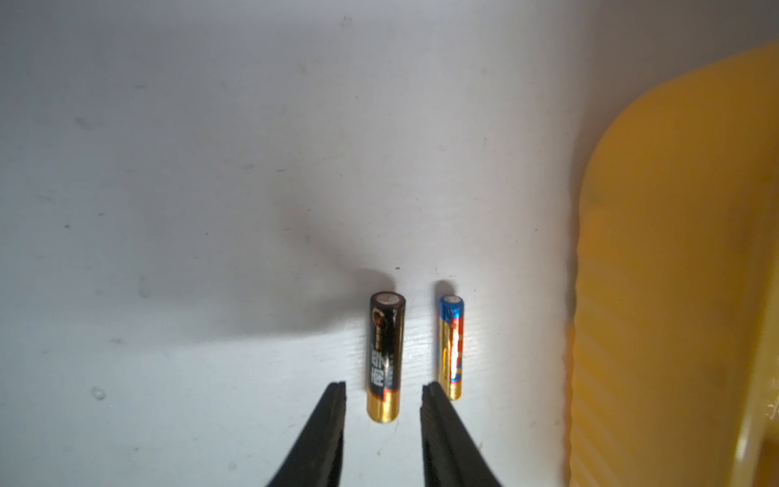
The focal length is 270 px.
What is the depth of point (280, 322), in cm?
11.0
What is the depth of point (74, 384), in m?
0.104
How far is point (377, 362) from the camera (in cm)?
10.6
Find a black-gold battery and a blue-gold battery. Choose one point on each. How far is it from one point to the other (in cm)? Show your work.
Black-gold battery: at (388, 303), depth ≈ 10.2 cm
Blue-gold battery: at (452, 307), depth ≈ 10.9 cm
Difference across the image ≈ 2.6 cm
Depth difference = 10.9 - 10.2 = 0.7 cm
Total distance = sqrt(difference across the image^2 + depth difference^2) = sqrt(2.6^2 + 0.7^2) = 2.7 cm
